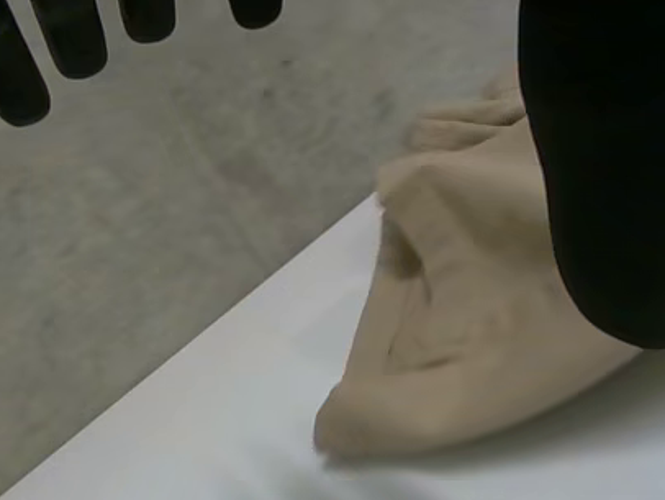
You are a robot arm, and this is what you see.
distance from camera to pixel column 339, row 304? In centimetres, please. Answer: 51.3 cm.
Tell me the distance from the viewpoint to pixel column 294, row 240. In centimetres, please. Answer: 68.0 cm.
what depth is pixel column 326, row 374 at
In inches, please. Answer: 17.0 in.
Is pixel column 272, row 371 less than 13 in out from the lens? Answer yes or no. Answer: No.
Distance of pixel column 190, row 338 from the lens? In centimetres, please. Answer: 63.1 cm.
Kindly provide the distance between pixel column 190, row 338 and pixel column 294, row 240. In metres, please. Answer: 0.149 m.
